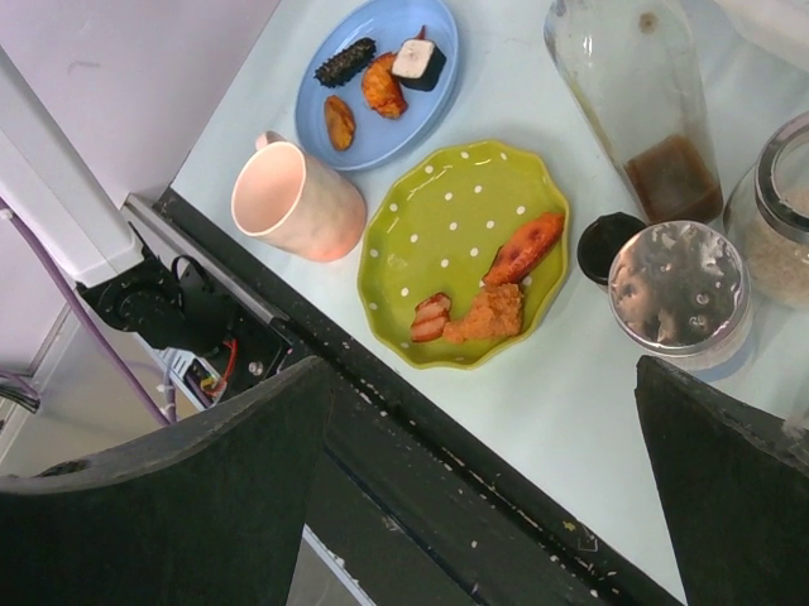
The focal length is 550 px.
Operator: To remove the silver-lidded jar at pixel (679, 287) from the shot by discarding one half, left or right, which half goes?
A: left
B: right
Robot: B
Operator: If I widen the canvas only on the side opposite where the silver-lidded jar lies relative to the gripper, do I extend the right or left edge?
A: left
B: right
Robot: A
